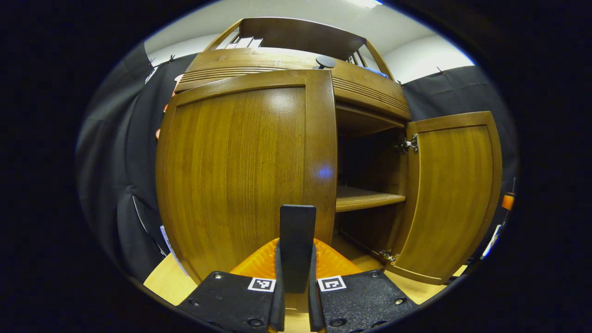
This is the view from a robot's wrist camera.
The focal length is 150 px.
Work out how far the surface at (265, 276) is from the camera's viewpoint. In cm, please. About 7.0 cm
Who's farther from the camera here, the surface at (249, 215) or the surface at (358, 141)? The surface at (358, 141)
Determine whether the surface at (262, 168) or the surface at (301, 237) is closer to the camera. The surface at (301, 237)
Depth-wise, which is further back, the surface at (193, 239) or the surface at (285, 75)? The surface at (193, 239)
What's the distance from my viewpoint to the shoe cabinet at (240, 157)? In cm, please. About 17.3 cm
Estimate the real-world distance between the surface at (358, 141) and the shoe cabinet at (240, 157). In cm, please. About 48.0 cm
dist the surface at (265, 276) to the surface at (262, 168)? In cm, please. About 12.9 cm
